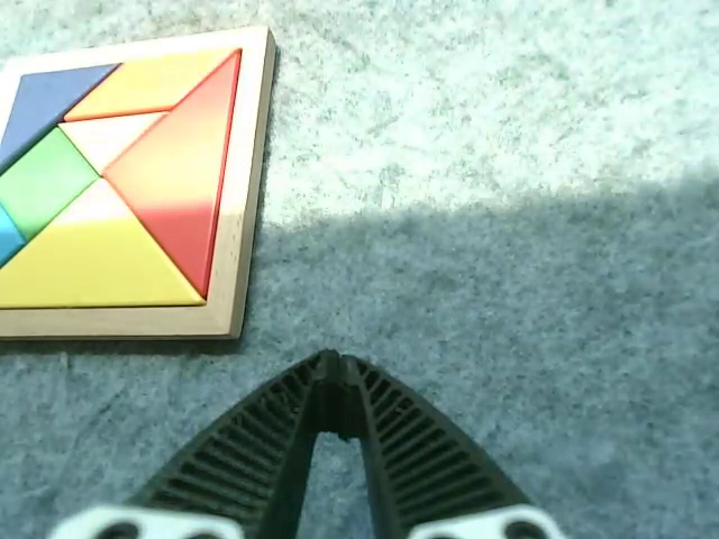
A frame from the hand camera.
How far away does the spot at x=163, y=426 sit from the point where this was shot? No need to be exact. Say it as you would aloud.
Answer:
sixteen centimetres
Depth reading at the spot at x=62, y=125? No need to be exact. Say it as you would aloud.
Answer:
twenty centimetres
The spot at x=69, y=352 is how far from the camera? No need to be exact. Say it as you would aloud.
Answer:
eighteen centimetres
